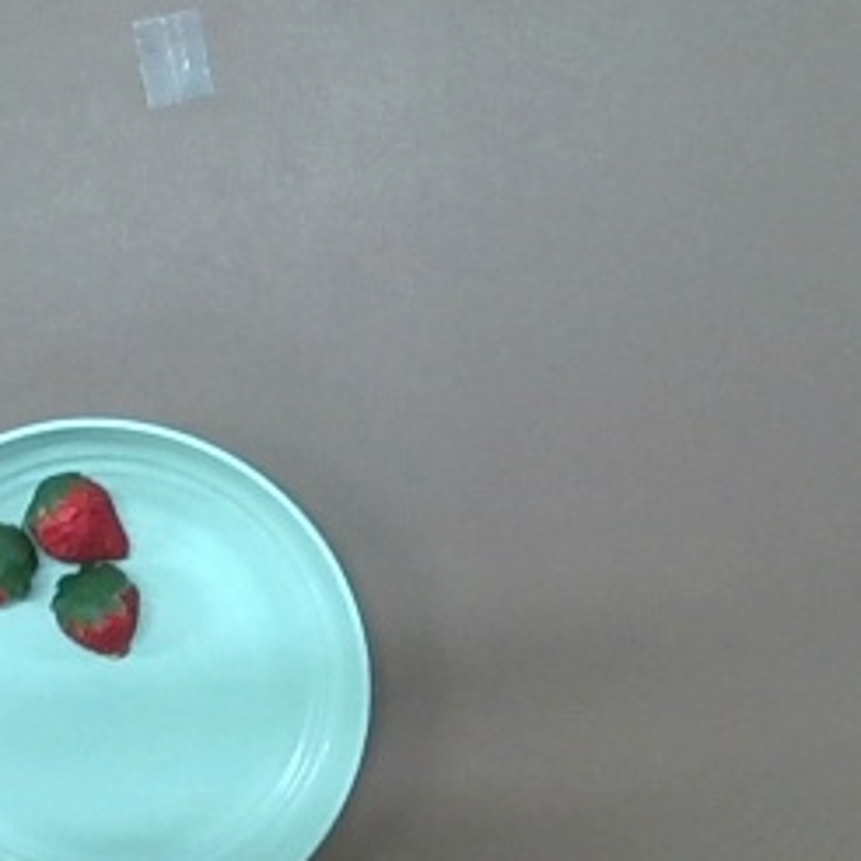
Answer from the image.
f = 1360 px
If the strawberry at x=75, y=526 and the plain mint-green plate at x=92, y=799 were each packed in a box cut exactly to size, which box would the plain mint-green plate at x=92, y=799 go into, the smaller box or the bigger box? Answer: the bigger box
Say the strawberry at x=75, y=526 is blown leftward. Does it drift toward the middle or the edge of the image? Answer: the edge
